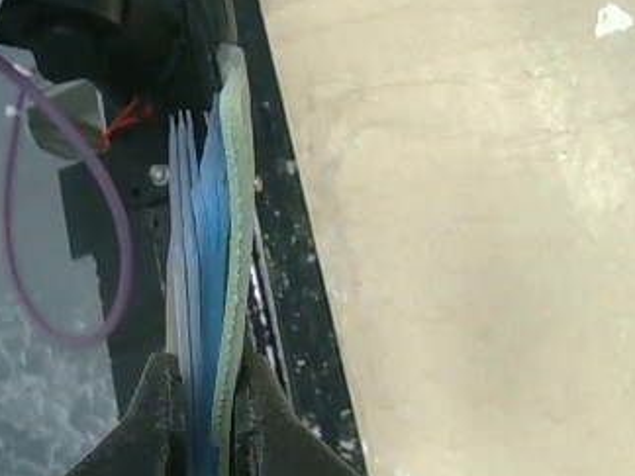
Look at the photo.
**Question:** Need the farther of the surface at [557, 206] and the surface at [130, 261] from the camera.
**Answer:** the surface at [130, 261]

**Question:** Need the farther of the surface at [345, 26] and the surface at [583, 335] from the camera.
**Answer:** the surface at [345, 26]

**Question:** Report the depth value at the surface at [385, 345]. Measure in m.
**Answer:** roughly 0.425 m

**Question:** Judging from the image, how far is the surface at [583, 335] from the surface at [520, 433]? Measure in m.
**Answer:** roughly 0.057 m

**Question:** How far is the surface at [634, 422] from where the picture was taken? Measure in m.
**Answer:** roughly 0.377 m

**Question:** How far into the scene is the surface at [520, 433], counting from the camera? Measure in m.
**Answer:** roughly 0.393 m

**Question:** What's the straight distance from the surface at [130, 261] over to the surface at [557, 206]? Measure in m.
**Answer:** roughly 0.249 m

